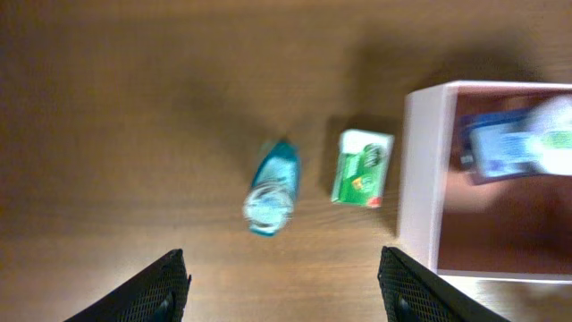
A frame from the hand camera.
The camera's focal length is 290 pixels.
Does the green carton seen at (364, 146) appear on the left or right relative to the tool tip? I'd say right.
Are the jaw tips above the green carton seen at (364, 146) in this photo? No.
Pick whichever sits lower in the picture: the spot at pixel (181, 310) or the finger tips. In the picture, the spot at pixel (181, 310) appears lower than the finger tips.
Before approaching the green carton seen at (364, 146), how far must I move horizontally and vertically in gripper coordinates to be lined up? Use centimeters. Move 9.1 cm to the right and 6.2 cm down.
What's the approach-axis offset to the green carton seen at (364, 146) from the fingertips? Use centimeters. Looks like 24.4 cm.
